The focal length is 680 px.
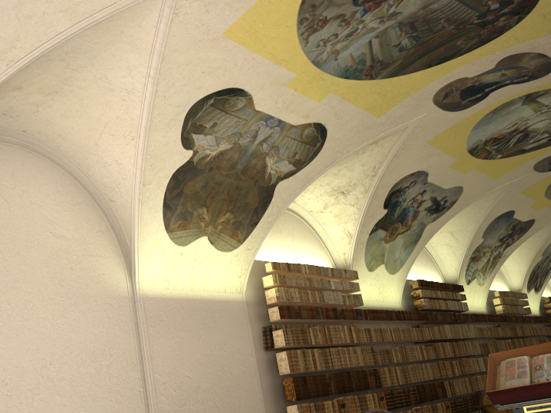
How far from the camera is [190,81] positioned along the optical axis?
10815 millimetres

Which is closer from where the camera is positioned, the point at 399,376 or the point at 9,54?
the point at 9,54

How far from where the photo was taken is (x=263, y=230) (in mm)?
14731

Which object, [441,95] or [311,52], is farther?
[441,95]

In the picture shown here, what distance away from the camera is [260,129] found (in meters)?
12.8

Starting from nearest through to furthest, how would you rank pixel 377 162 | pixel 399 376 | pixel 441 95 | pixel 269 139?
pixel 269 139, pixel 441 95, pixel 377 162, pixel 399 376

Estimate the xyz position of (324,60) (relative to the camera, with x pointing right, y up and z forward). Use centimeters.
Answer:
(85, 254, 1200)

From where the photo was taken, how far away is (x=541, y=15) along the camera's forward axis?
12.1m

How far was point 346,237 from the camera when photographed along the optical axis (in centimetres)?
1807

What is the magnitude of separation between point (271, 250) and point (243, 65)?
600cm

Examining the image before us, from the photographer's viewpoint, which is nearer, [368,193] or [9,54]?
[9,54]

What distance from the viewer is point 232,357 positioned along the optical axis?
1352cm

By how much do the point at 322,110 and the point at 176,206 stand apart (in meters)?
3.44

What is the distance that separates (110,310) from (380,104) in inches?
269

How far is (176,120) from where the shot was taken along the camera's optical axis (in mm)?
11268

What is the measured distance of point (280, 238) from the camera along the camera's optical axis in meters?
16.6

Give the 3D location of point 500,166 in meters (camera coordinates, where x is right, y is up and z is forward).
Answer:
(6.48, 1.14, 20.19)

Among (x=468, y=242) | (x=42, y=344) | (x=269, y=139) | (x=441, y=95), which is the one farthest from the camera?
(x=468, y=242)

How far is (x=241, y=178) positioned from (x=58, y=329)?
4.72 metres

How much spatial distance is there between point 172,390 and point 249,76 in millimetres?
5586

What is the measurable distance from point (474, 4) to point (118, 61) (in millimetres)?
5892

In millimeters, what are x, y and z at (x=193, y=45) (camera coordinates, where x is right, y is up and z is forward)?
(-1229, 2413, 10242)

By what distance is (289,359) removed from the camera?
1420cm
